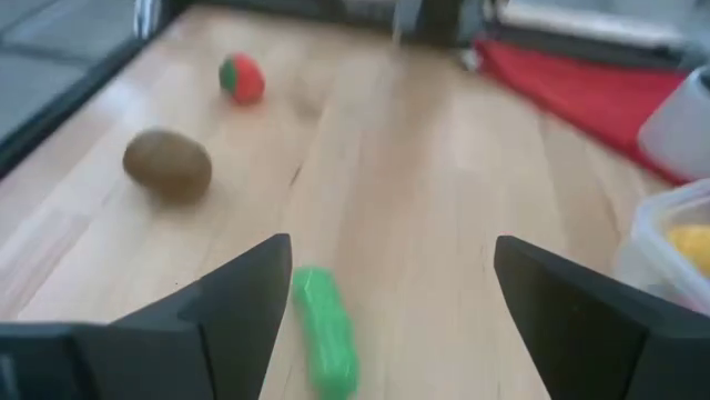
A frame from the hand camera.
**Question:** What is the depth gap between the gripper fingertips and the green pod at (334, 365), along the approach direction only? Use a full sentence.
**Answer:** Along where the gripper points, the separation between its tips and the green pod at (334, 365) is 6.1 cm.

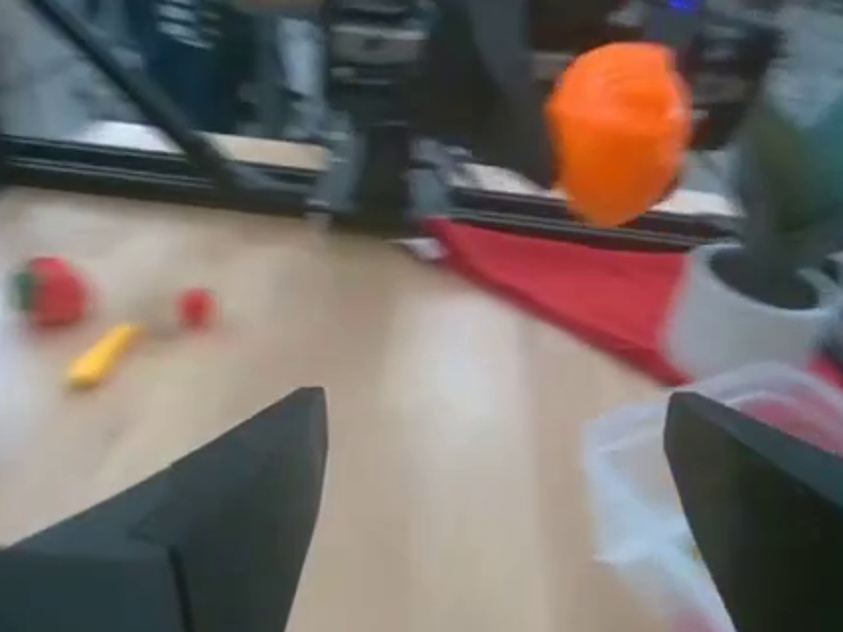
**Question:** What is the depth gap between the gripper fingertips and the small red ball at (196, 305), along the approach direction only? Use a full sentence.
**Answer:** Along where the gripper points, the separation between its tips and the small red ball at (196, 305) is 32.3 cm.

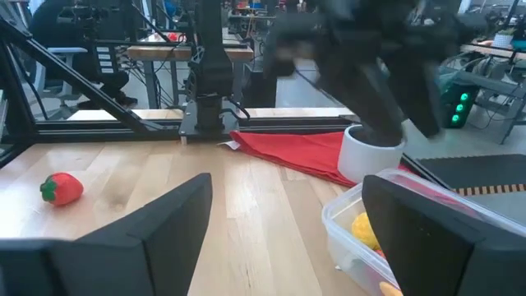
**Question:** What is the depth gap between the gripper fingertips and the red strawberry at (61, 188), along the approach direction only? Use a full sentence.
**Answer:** Along where the gripper points, the separation between its tips and the red strawberry at (61, 188) is 21.9 cm.

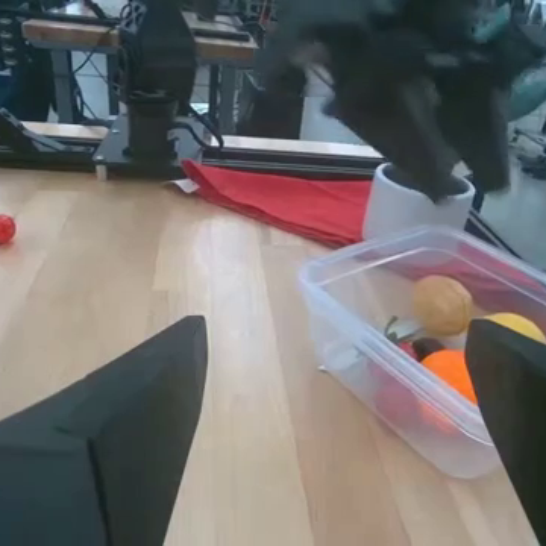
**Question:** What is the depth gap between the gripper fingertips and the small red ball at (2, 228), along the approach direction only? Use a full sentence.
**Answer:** Along where the gripper points, the separation between its tips and the small red ball at (2, 228) is 31.6 cm.

